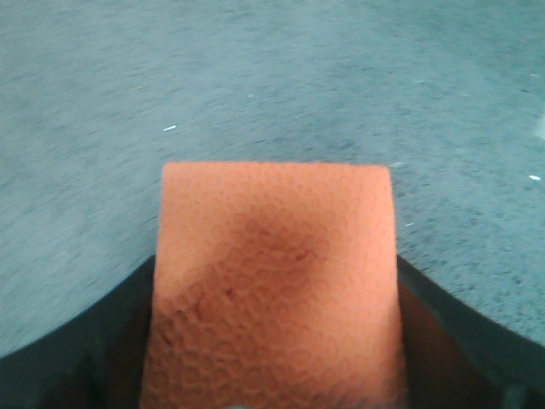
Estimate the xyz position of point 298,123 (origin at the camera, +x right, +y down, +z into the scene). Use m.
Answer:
(0.016, -0.039, 0.262)

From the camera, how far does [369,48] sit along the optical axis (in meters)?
0.281

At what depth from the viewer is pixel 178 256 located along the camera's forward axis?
0.097 m

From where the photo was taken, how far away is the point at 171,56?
0.929 ft

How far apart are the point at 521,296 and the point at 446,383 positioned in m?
0.175

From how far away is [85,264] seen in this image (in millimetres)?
234

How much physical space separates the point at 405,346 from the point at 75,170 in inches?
8.83

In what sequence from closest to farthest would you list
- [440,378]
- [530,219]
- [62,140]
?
1. [440,378]
2. [530,219]
3. [62,140]

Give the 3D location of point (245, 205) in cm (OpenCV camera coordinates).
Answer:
(-0.7, 0.5, 10.2)

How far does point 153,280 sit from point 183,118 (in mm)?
183

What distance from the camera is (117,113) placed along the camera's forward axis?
0.880 feet

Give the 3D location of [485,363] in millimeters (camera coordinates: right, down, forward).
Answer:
(34, 29, 68)

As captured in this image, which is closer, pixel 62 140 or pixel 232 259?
pixel 232 259

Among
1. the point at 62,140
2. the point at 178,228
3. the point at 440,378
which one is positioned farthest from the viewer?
the point at 62,140

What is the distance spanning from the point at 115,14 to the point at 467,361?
1.010ft

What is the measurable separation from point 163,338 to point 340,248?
44mm

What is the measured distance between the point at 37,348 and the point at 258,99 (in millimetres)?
219

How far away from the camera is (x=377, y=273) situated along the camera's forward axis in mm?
97

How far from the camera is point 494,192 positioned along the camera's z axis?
9.52 inches

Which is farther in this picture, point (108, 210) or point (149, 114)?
point (149, 114)

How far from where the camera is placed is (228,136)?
0.260 meters

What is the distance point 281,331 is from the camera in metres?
0.092

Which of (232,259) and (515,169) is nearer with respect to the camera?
(232,259)
